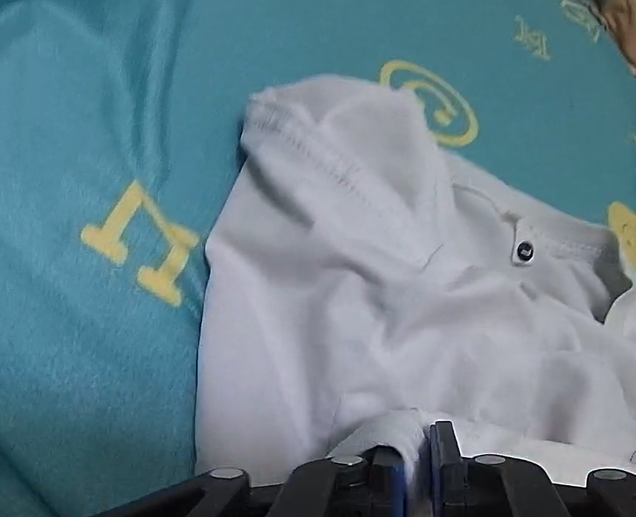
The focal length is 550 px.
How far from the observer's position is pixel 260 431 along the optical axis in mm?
167

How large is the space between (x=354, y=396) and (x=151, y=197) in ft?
0.348

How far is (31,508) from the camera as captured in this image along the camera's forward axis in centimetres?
12.7

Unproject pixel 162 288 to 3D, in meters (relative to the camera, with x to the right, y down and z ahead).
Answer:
(-0.053, 0.009, 0.183)

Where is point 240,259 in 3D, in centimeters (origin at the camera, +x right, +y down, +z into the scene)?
(-2.8, 0.0, 19.7)

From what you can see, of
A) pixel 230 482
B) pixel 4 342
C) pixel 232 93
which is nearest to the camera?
pixel 230 482

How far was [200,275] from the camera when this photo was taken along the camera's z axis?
0.198m

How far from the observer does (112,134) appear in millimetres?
204

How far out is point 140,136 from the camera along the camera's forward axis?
219mm

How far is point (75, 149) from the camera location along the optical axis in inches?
7.48

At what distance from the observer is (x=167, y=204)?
0.212 meters

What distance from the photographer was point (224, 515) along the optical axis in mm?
82

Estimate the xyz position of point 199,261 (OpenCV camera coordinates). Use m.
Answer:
(-0.044, 0.001, 0.202)

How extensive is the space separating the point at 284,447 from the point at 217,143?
0.137 meters

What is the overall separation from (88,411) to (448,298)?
11.9cm

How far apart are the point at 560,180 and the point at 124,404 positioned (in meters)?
0.336

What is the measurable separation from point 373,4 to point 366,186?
222 millimetres

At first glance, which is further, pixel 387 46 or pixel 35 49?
pixel 387 46

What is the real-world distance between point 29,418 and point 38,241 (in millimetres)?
57

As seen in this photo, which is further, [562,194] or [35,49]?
[562,194]

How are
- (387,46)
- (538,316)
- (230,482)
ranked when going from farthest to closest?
(387,46)
(538,316)
(230,482)

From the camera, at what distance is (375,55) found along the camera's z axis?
1.082ft

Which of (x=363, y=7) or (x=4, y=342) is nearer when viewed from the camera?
(x=4, y=342)
